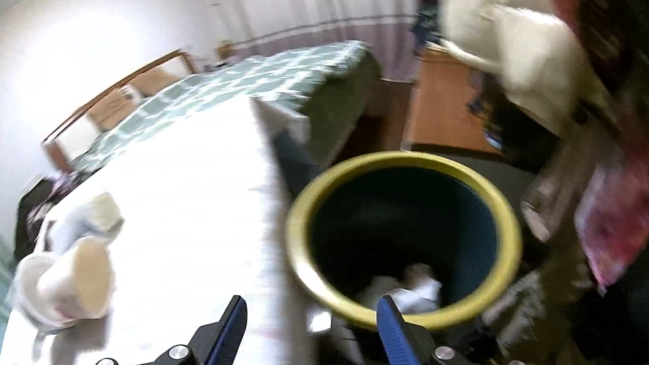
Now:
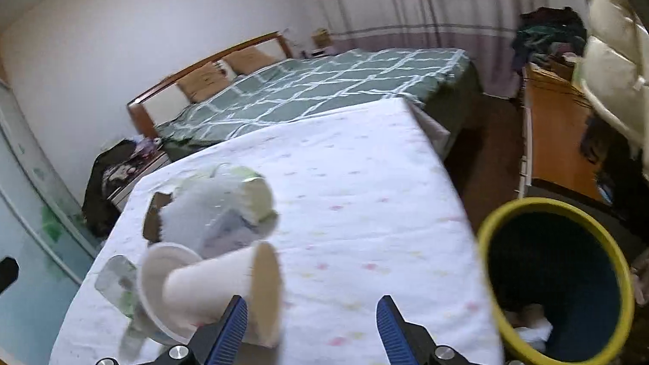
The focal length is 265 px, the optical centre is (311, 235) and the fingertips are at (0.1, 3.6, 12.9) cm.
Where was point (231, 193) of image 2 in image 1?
[84, 208]
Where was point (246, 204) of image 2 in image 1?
[96, 214]
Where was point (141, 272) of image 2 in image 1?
[20, 281]
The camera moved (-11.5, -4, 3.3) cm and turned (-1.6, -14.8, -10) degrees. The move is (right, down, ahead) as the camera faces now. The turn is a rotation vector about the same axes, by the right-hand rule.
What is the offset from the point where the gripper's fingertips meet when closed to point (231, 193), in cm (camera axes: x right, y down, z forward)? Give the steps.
In image 1: (84, 208)
Lens distortion: too large to triangulate
Estimated depth ≈ 25.5 cm
Right of the camera ≈ -8.0 cm
Down from the camera ≈ -4.1 cm
From the fingertips = (right, down, depth) - fingertips = (-8.0, -4.1, 25.5) - (0.1, 3.6, 12.9) = (-8.1, -7.7, 12.6) cm
Would closing now pinch that exact spot? no
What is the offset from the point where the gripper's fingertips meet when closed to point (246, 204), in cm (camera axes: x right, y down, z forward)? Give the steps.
In image 1: (96, 214)
Lens distortion: too large to triangulate
Estimated depth ≈ 25.9 cm
Right of the camera ≈ -6.5 cm
Down from the camera ≈ -3.1 cm
From the fingertips = (right, down, depth) - fingertips = (-6.5, -3.1, 25.9) - (0.1, 3.6, 12.9) = (-6.6, -6.7, 13.0) cm
Would closing now pinch that exact spot? no
